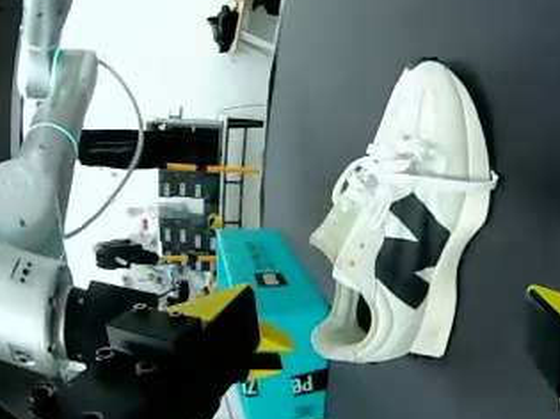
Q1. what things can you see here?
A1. sneaker, teal box, robot arm, gripper, dark table, shelving

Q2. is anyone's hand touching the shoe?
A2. no, there's no hand on the shoe.

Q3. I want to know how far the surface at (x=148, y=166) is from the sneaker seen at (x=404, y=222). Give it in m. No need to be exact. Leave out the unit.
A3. 2.4

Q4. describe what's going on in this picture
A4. a white shoe with a black patch and white laces lies on a dark grey surface beside a teal box. a white robot arm is on the left, and black gripper parts with yellow tips show near the edges. the view looks turned sideways, with a bright room and some shelving in the background.

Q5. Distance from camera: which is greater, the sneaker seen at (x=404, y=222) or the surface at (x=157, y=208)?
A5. surface at (x=157, y=208)

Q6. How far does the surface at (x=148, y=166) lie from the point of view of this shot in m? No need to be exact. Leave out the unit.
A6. 2.5

